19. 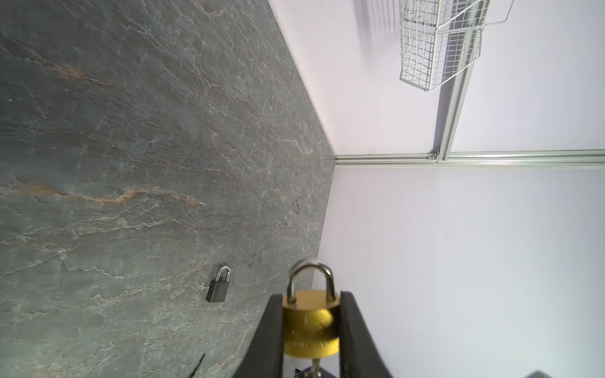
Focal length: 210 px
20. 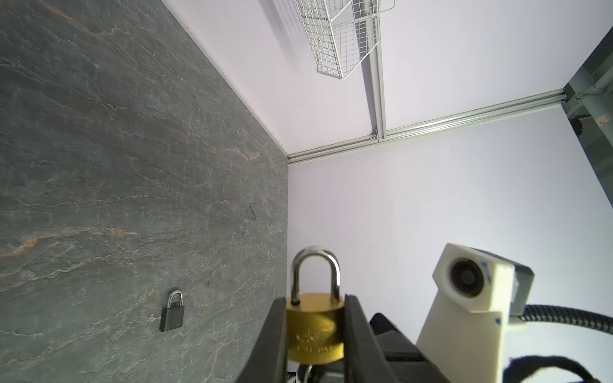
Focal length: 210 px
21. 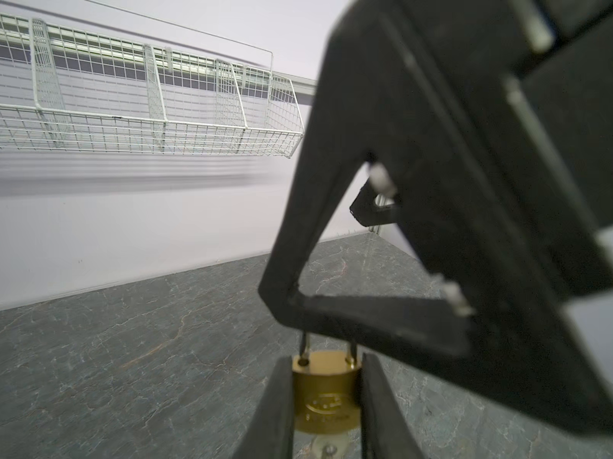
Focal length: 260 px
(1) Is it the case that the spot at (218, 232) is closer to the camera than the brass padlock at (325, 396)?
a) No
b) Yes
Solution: a
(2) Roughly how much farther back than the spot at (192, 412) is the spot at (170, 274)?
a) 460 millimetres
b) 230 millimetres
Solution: b
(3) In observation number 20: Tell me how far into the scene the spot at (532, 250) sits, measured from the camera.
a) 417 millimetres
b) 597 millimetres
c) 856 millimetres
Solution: b
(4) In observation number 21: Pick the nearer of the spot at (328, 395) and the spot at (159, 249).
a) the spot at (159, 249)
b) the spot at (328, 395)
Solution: b
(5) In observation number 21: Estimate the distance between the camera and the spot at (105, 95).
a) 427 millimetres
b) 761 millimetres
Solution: a
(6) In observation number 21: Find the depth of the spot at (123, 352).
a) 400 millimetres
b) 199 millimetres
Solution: a
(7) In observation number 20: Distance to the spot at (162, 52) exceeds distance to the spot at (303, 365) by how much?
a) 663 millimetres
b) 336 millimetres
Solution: b
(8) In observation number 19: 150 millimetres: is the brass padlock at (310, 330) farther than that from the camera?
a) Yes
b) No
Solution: b
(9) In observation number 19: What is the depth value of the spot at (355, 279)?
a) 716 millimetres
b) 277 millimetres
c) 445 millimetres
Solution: a
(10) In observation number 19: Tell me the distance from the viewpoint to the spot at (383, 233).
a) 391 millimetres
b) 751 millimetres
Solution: b
